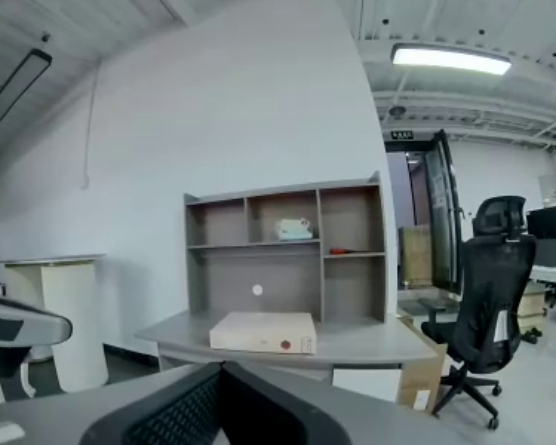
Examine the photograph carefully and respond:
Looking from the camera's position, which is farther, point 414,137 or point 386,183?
point 414,137

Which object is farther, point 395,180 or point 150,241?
point 395,180

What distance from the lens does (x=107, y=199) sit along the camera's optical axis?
1.273 m

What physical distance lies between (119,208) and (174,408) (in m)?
1.566

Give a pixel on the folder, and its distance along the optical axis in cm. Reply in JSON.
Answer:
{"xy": [263, 333], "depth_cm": 61.1}

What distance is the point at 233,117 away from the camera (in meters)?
1.175

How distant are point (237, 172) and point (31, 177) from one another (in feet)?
8.111

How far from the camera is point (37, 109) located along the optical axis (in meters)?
1.648

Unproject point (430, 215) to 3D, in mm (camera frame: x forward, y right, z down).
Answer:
(3538, 2523, -166)

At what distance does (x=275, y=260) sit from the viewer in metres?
1.054

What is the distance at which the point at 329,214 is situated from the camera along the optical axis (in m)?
1.043

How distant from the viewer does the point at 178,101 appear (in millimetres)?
1255

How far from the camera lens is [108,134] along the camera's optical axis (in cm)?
134.3

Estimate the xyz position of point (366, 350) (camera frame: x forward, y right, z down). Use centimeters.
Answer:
(60.3, 28.1, 36.8)

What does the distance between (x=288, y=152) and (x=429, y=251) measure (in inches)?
136.45

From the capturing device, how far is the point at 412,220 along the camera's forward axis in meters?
3.693

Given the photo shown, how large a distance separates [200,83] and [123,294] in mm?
1438

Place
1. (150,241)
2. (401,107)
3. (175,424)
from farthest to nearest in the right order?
(401,107), (150,241), (175,424)
